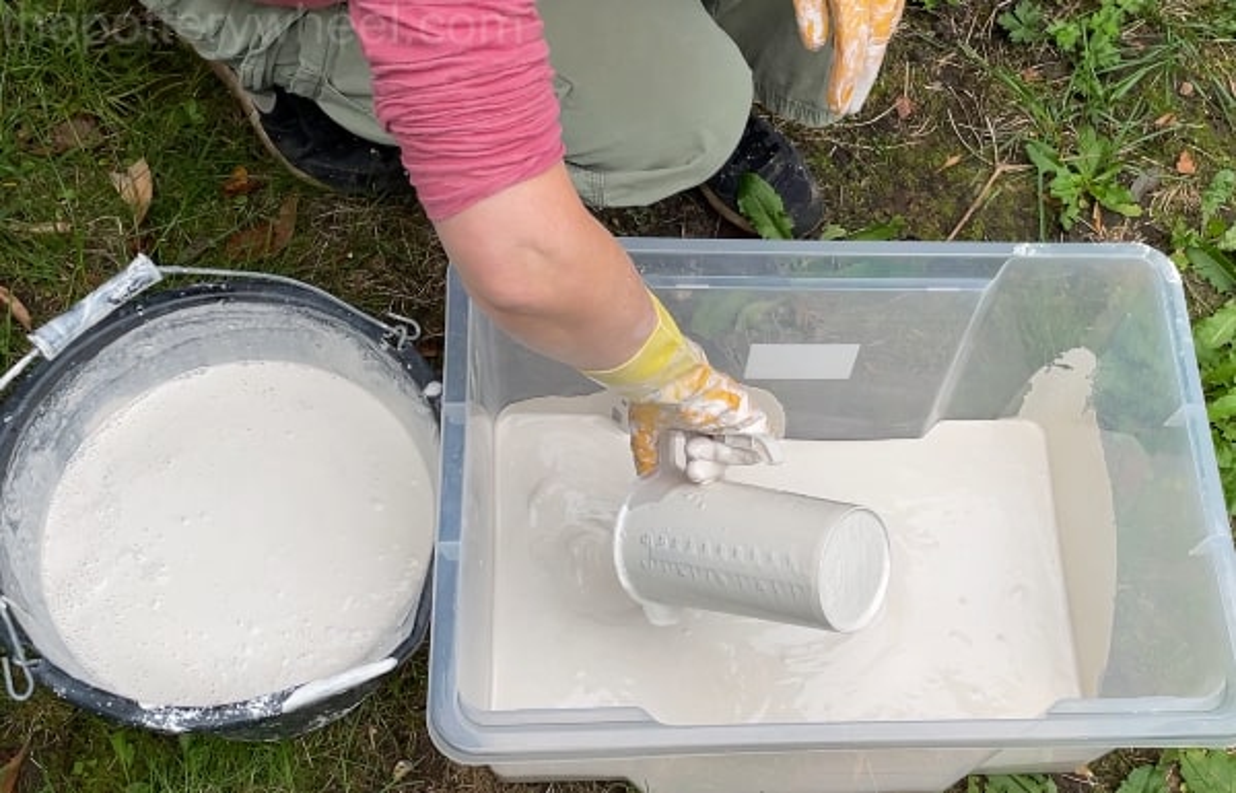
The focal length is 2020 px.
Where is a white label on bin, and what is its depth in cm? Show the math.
Location: (802, 361)
Edges: (748, 363), (857, 357)
Size in pixels = √((857 - 748)² + (363 - 357)²) = 109 px
Real size ≈ 8.3 cm
Distance = focal length × real size / size in pixels = 2020 × 8.3 / 109 = 153.8 cm
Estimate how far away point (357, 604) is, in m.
1.477
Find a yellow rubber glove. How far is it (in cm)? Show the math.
Location: (684, 404)
Edges: (633, 357), (757, 462)
Size in pixels = √((757 - 633)² + (462 - 357)²) = 162 px
Real size ≈ 10.8 cm
Distance = focal length × real size / size in pixels = 2020 × 10.8 / 162 = 134.7 cm
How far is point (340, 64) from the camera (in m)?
1.441
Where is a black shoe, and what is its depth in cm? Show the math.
Location: (320, 145)
Edges: (211, 66), (410, 192)
Size in pixels = √((410 - 211)² + (192 - 66)²) = 236 px
Real size ≈ 18.6 cm
Distance = focal length × real size / size in pixels = 2020 × 18.6 / 236 = 159.2 cm
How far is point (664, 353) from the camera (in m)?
1.287
